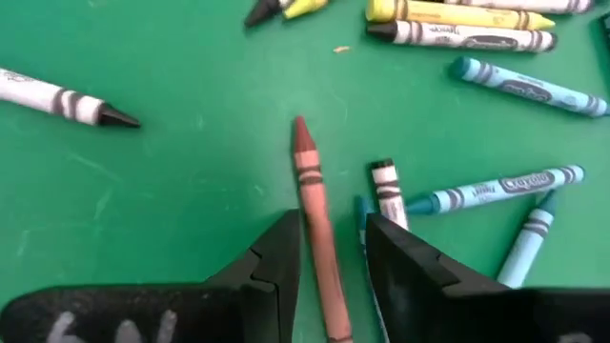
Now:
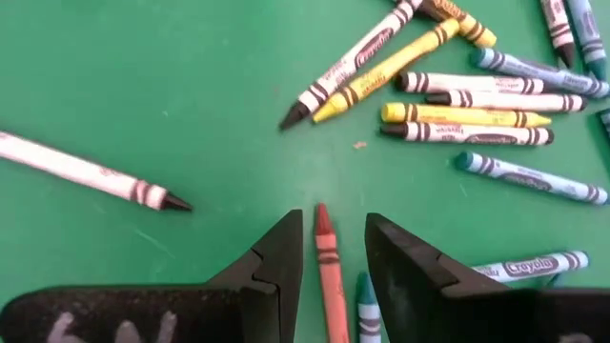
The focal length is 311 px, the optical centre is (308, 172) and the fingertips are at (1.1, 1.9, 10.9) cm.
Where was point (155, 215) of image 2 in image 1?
[92, 134]
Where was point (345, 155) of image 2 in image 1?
[324, 61]
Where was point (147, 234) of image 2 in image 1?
[86, 159]
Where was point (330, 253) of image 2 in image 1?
[313, 171]
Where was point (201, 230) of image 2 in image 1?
[153, 151]
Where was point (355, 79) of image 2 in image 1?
out of view
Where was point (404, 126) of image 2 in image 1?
[393, 25]
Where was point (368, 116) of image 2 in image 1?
[350, 14]
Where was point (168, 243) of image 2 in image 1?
[111, 167]
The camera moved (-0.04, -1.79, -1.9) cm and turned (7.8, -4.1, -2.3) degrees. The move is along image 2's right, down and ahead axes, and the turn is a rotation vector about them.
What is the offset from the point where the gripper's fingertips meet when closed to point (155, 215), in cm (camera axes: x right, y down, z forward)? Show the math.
Match in image 1: (92, 134)
Lens distortion: small
Without the rotation = (92, 134) rotated by (-7.8, 4.1, 2.3) degrees = (126, 170)
Parallax in y = 170 − 215 = -45 px
Pixels from centre = 170 − 172 = -2 px
Depth = (focal length × move down − pixels from centre × move ahead) / parallax = (311 × (-1.79) − (-2) × (-1.9)) / (-45) = (-556.69 − 3.8) / (-45) = -560.49 / (-45) = 12.5 cm
Right of the camera = (x − centre x) × depth / focal length = (155 − 308) × 12.5 / 311 = -6.1 cm
Down from the camera = (y − centre y) × depth / focal length = (215 − 172) × 12.5 / 311 = 1.7 cm
From the fingertips = (right, down, depth) − fingertips = (-6.1, 1.7, 12.5) − (1.1, 1.9, 10.9) = (-7.2, -0.2, 1.6) cm
Is that point where the fingertips would close? no
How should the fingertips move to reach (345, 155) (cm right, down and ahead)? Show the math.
Match in image 1: (324, 61)
Lens distortion: small
Without the rotation = (324, 61) rotated by (-7.8, 4.1, 2.3) degrees = (349, 107)
Parallax in y = 107 − 155 = -48 px
Pixels from centre = 107 − 172 = -65 px
Depth = (focal length × move down − pixels from centre × move ahead) / parallax = (311 × (-1.79) − (-65) × (-1.9)) / (-48) = (-556.69 − 123.5) / (-48) = -680.19 / (-48) = 14.2 cm
Right of the camera = (x − centre x) × depth / focal length = (345 − 308) × 14.2 / 311 = 1.7 cm
Down from the camera = (y − centre y) × depth / focal length = (155 − 172) × 14.2 / 311 = -0.8 cm
From the fingertips = (right, down, depth) − fingertips = (1.7, -0.8, 14.2) − (1.1, 1.9, 10.9) = (0.6, -2.7, 3.3) cm
Is that point where the fingertips would close? no
